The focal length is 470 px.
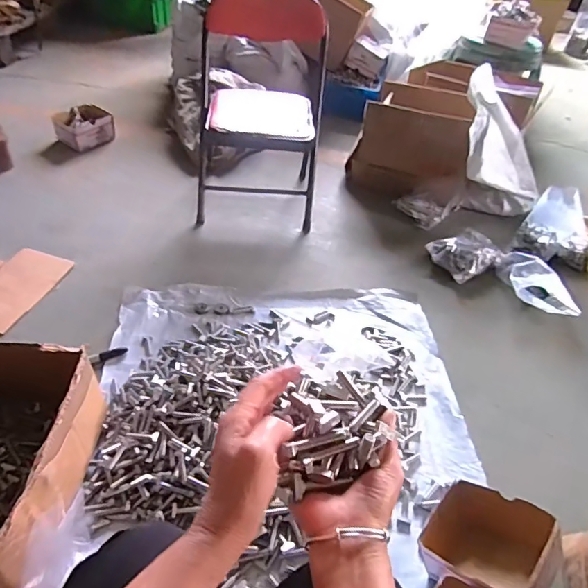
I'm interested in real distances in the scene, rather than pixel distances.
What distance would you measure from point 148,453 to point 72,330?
394 millimetres

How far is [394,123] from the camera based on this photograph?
1.46 metres

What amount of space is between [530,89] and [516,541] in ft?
4.97

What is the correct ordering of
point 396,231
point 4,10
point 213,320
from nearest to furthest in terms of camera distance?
point 213,320, point 396,231, point 4,10

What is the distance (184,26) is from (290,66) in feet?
1.51

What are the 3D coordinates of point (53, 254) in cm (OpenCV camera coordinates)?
(-62.9, -10.2, 119.9)

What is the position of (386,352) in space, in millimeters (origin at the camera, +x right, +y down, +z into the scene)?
(193, 123, 997)

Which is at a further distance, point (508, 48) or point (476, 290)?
point (508, 48)

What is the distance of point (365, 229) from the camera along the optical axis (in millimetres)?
1409

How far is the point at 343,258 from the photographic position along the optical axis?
128.9 centimetres

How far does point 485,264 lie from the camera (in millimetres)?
1273

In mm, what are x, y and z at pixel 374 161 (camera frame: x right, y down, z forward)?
(253, -424, 1524)

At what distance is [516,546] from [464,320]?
0.59m

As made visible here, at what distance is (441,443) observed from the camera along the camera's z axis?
88.6 cm

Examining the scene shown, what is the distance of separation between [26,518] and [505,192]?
1.48 meters

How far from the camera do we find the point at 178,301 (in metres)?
1.10

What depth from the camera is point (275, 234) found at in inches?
52.42

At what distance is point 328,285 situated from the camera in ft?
3.90

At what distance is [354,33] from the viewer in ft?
6.37

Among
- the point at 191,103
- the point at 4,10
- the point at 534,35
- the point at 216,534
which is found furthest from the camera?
the point at 4,10

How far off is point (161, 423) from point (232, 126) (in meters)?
0.78

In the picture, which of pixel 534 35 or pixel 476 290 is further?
pixel 534 35

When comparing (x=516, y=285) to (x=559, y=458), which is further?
(x=516, y=285)
